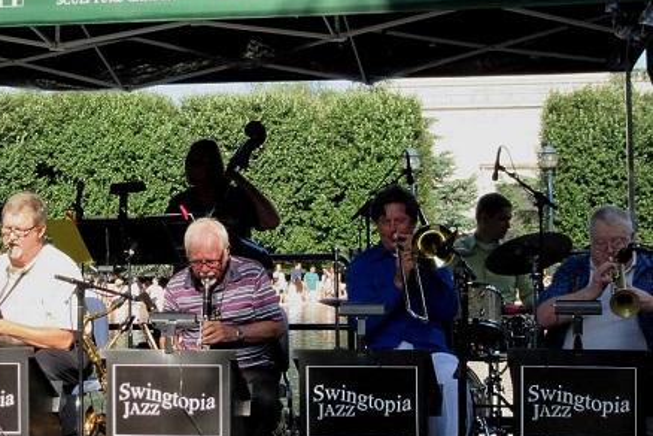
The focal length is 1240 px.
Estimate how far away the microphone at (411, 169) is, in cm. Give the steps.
Opposite edges: (411, 147), (413, 185)
True span across the line of sight ≈ 25.2 cm
Span in pixels = √((413 − 411)² + (185 − 147)²) = 38 px
Distance = focal length × true span ÷ span in pixels = 1240 × 25.2 ÷ 38 = 822.3 cm
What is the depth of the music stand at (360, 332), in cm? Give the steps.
Opposite edges: (336, 312), (385, 312)
True span across the line of sight ≈ 21.2 cm
Span in pixels = 385 − 336 = 49 px
Distance = focal length × true span ÷ span in pixels = 1240 × 21.2 ÷ 49 = 536.5 cm
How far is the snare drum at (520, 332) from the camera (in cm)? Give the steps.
Opposite edges: (520, 313), (520, 348)
True span across the line of sight ≈ 21.7 cm
Span in pixels = 348 − 313 = 35 px
Distance = focal length × true span ÷ span in pixels = 1240 × 21.7 ÷ 35 = 768.8 cm
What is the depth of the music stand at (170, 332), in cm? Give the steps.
Opposite edges: (150, 322), (199, 322)
True span across the line of sight ≈ 21.0 cm
Span in pixels = 199 − 150 = 49 px
Distance = focal length × true span ÷ span in pixels = 1240 × 21.0 ÷ 49 = 531.4 cm
